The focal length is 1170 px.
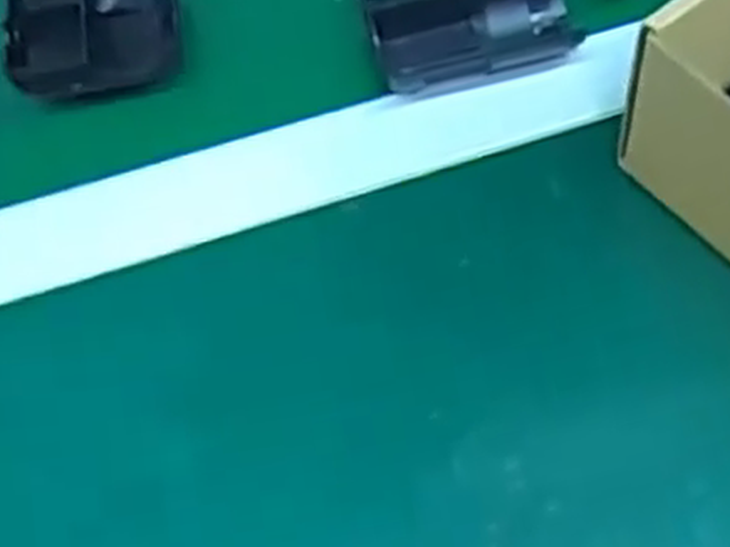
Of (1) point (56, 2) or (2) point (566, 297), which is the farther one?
(1) point (56, 2)

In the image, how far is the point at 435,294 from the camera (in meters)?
0.408

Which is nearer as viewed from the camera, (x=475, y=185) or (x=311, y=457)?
(x=311, y=457)

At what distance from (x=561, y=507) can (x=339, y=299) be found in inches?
4.06

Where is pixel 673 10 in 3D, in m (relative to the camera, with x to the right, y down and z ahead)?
(0.099, -0.084, 0.368)

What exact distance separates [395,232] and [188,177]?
86 millimetres

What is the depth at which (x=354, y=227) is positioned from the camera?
16.72 inches

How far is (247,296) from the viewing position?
0.400 m

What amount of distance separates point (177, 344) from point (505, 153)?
0.148 meters

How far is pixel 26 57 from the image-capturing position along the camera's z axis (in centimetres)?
46.5

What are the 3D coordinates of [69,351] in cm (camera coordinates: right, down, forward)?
(-9.6, 2.5, 38.8)

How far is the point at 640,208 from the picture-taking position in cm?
42.1

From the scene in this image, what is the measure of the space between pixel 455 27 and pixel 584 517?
204 mm

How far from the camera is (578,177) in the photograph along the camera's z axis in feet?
1.435

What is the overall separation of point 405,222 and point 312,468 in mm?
102

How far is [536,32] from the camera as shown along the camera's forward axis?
46.2cm

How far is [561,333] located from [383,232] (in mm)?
75

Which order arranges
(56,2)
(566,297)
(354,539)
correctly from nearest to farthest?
(354,539)
(566,297)
(56,2)

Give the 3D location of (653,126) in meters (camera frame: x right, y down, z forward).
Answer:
(0.099, -0.050, 0.394)

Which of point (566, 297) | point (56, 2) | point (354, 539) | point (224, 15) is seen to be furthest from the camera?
point (224, 15)

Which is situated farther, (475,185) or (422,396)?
(475,185)

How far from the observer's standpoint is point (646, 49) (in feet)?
1.216

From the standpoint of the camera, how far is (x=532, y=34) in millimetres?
462
